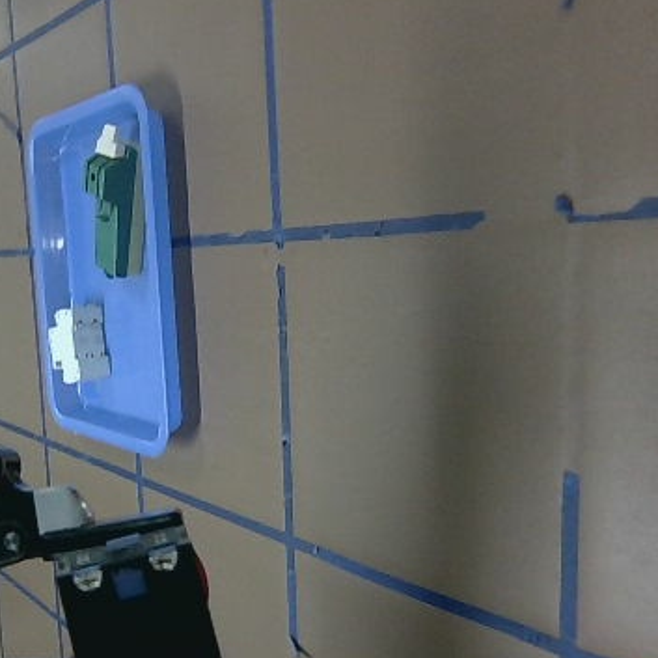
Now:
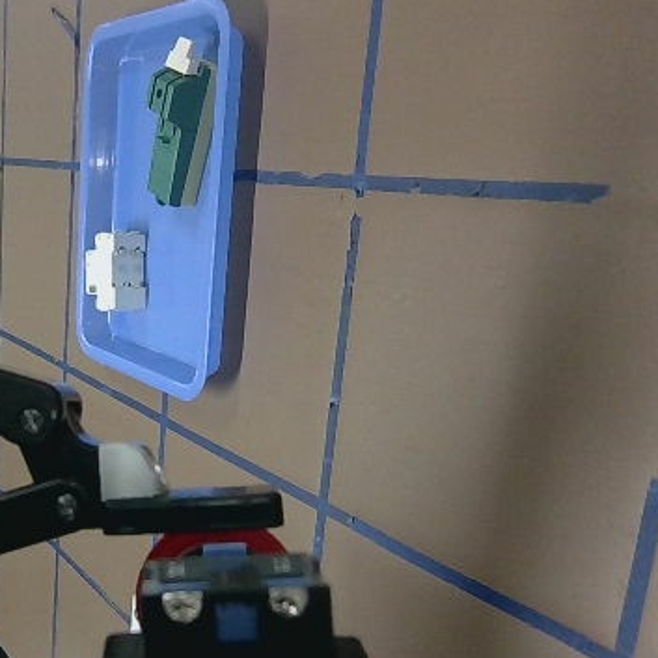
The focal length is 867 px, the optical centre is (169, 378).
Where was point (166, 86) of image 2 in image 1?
[98, 170]
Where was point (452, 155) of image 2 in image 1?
[351, 201]
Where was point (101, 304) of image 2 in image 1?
[68, 377]
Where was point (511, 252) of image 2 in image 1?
[414, 282]
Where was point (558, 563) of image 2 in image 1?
[498, 563]
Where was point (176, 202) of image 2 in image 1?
[122, 273]
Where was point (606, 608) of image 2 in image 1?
[546, 599]
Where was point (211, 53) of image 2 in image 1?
[135, 135]
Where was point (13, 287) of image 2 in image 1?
out of view
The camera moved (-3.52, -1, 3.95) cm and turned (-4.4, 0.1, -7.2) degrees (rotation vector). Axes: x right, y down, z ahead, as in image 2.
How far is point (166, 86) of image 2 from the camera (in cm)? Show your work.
Match in image 1: (98, 170)
Lens distortion: small
Without the rotation = (98, 170) rotated by (4.4, -0.1, 7.2) degrees = (126, 91)
Parallax in x = 126 - 166 = -40 px
Pixels from centre = 126 - 169 = -43 px
Depth = (focal length · move right - pixels from centre · move ahead) / parallax = (867 · (-3.52) - (-43) · 3.95) / (-40) = (-3051.84 - (-169.85)) / (-40) = -2881.99 / (-40) = 72.0 cm
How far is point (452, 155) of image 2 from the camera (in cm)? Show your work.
Match in image 1: (351, 201)
Lens distortion: small
Without the rotation = (351, 201) rotated by (4.4, -0.1, 7.2) degrees = (378, 155)
Parallax in x = 378 - 452 = -74 px
Pixels from centre = 378 - 169 = 209 px
Depth = (focal length · move right - pixels from centre · move ahead) / parallax = (867 · (-3.52) - 209 · 3.95) / (-74) = (-3051.84 - 825.55) / (-74) = -3877.39 / (-74) = 52.4 cm
